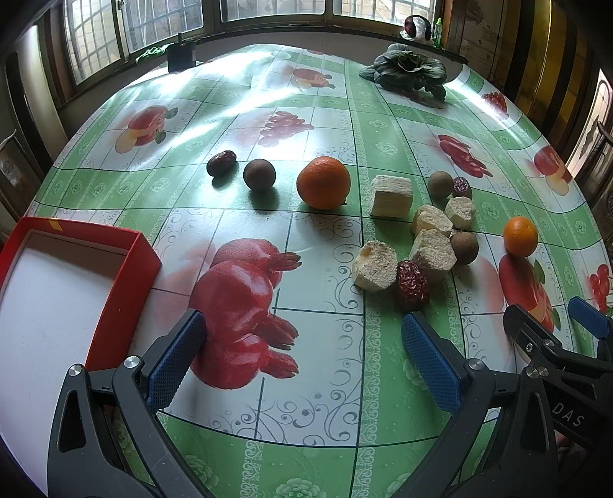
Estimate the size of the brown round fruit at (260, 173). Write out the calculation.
Real span ~ 2.3 cm
Endpoints: (248, 187), (270, 163)
Apparent span = sqrt((270 - 248)**2 + (187 - 163)**2) = 33 px
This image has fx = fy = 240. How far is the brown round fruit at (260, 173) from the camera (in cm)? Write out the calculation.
Depth = focal length * real span / apparent span = 240 * 2.3 / 33 = 16.7 cm
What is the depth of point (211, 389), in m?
0.09
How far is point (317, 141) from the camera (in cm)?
21.4
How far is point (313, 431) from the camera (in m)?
0.08
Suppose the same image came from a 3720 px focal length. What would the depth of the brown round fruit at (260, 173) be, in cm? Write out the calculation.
Depth = focal length * real span / apparent span = 3720 * 2.3 / 33 = 259.3 cm
